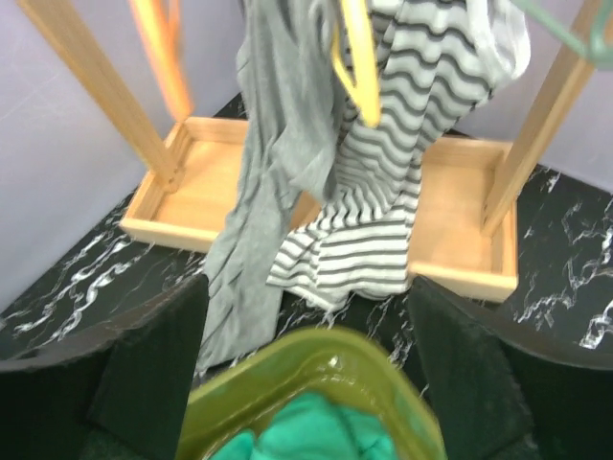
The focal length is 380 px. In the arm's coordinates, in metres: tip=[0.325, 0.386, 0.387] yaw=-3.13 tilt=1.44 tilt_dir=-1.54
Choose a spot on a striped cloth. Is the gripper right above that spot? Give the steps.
Striped cloth: at (445, 53)
Where the gripper would land: (349, 406)
Offset right in the image ≈ 0.087 m
Offset up in the image ≈ 0.159 m
Image right, in the arm's axes = (cos(yaw), sin(yaw)) = (cos(-3.13), sin(-3.13)) = (-1.000, -0.012)
Image up, in the arm's axes = (-sin(yaw), cos(yaw)) = (0.012, -1.000)
Move = offset right * image right + offset up * image up = 0.087 * (-1.000, -0.012) + 0.159 * (0.012, -1.000) = (-0.085, -0.160) m
Goal = tip + move = (0.325, 0.386) + (-0.085, -0.160) = (0.240, 0.226) m
Length of the move = sqrt((-0.085)^2 + (-0.160)^2) = 0.181 m
Lined up (within 0.02 m)? 0.181 >= 0.02, so no
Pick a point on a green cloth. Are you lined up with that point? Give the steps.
Green cloth: at (311, 428)
Where the gripper would land: (349, 406)
Offset right in the image ≈ -0.038 m
Offset up in the image ≈ -0.028 m
Image right, in the arm's axes = (cos(yaw), sin(yaw)) = (cos(-3.13), sin(-3.13)) = (-1.000, -0.012)
Image up, in the arm's axes = (-sin(yaw), cos(yaw)) = (0.012, -1.000)
Move = offset right * image right + offset up * image up = -0.038 * (-1.000, -0.012) + (-0.028) * (0.012, -1.000) = (0.038, 0.028) m
Goal = tip + move = (0.325, 0.386) + (0.038, 0.028) = (0.363, 0.414) m
Length of the move = sqrt(0.038^2 + 0.028^2) = 0.047 m
Lined up (within 0.02 m)? 0.047 >= 0.02, so no
